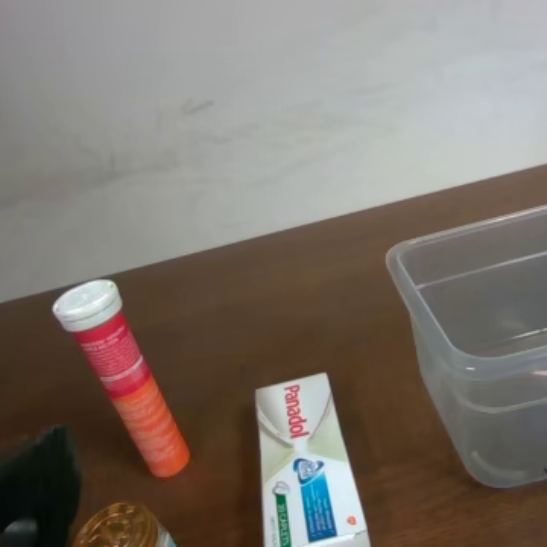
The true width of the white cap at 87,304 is 3.2 cm.
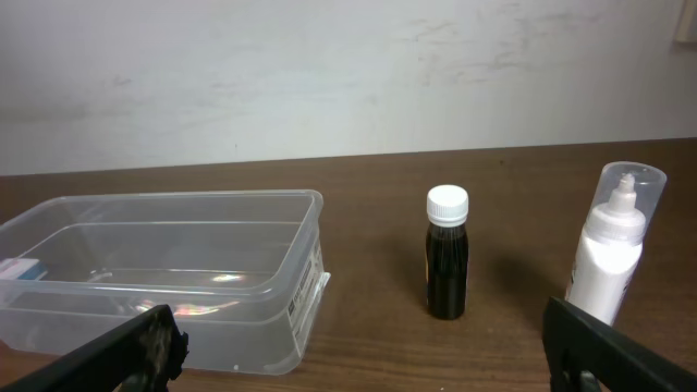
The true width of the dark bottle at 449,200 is 3.1 cm.
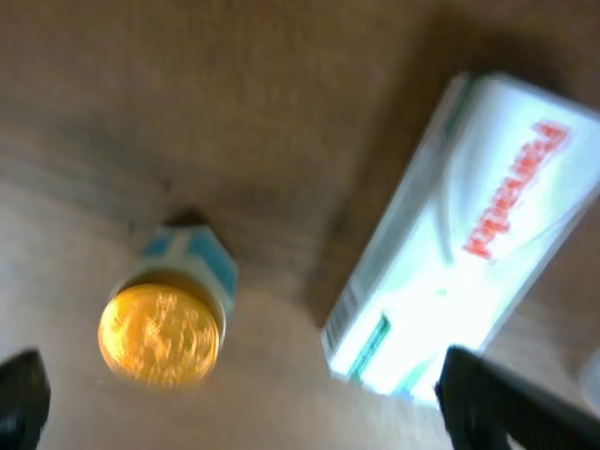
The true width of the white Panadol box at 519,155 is 5.6 cm.
